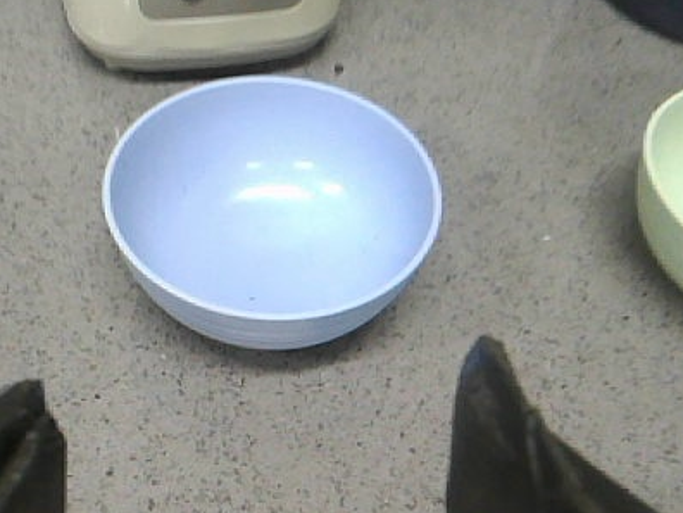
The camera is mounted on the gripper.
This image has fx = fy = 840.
Check whether the distance from the camera to pixel 582,247 exceeds 8 inches.
yes
Along the viewing direction, how far away is pixel 380,430?
That's 13.0 inches.
distance from pixel 271,92 to pixel 181,121?
It's about 1.7 inches.
How far away does pixel 449,152 sit from the point where this was shot?
Looks like 17.3 inches.
What's the distance to pixel 181,121 from the camera position?
Somewhere near 14.4 inches.
I want to know how far pixel 25,335 is from the camera.
It's 13.4 inches away.
